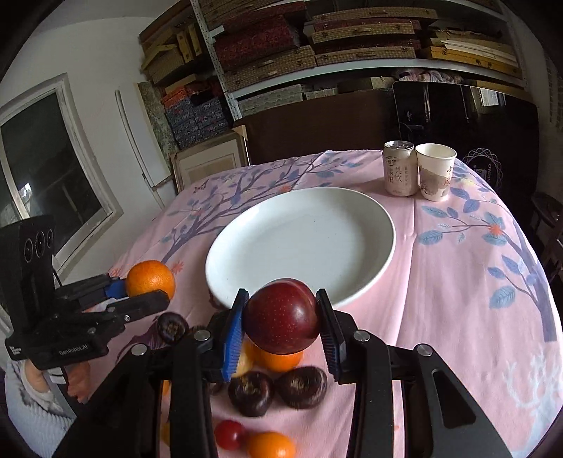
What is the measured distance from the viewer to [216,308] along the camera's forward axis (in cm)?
26.8

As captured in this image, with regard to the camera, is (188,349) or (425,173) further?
(425,173)

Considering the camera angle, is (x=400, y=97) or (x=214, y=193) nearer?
(x=214, y=193)

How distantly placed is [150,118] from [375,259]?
1.723 metres

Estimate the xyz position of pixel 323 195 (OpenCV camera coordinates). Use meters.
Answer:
(0.070, -0.077, 0.361)

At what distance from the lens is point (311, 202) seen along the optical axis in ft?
1.209

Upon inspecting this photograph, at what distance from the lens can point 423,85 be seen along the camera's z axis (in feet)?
2.117

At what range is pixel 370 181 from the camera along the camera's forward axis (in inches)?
16.05

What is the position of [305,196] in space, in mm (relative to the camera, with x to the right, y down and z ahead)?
(39, -78, 375)

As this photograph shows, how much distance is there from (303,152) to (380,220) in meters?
1.008

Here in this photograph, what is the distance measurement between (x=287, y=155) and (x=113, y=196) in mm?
1152

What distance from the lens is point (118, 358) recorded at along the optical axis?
0.226 m

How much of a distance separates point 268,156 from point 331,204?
1.005m

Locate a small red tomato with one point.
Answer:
(229, 434)

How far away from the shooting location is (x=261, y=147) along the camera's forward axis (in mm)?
1213

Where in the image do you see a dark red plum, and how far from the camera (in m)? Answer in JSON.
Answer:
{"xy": [282, 315], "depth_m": 0.090}

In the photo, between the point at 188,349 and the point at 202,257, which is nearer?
the point at 188,349

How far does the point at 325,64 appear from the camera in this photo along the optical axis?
0.824 meters

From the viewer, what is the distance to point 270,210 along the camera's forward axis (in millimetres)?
379
